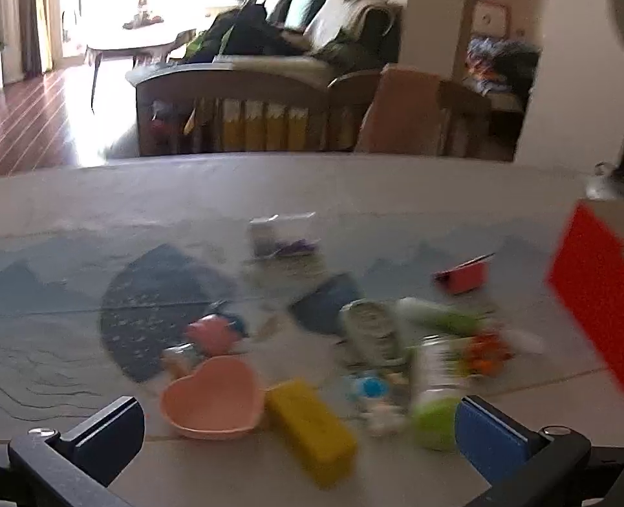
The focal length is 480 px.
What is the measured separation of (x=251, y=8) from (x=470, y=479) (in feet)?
7.742

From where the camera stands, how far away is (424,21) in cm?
200.2

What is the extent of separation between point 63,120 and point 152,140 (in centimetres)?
233.4

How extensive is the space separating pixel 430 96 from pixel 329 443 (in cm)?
103.9

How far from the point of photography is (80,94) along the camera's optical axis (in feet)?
11.116

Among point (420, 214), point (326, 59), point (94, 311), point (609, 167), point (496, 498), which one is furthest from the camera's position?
point (326, 59)

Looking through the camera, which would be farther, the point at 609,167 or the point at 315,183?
the point at 609,167

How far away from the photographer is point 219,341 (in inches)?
14.30

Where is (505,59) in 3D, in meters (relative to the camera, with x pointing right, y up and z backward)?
(1.413, 1.431, -3.155)

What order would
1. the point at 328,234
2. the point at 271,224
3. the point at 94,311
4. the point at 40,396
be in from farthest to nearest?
1. the point at 328,234
2. the point at 271,224
3. the point at 94,311
4. the point at 40,396

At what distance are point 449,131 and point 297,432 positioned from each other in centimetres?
109.4

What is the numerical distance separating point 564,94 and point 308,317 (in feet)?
3.504

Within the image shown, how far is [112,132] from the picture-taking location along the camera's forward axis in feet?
8.955

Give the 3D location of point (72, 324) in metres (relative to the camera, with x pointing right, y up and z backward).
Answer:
(-0.212, -0.060, -0.390)

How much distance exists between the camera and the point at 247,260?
48.9 centimetres

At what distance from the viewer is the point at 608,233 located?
406 millimetres

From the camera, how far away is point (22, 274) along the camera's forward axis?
438 mm

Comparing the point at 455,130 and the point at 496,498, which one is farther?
the point at 455,130

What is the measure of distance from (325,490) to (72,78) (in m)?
4.467

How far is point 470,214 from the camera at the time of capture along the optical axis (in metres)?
0.618

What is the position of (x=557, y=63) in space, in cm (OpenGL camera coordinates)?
(65.6, 51.9, -111.3)

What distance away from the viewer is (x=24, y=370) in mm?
339

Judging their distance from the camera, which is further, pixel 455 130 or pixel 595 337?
pixel 455 130
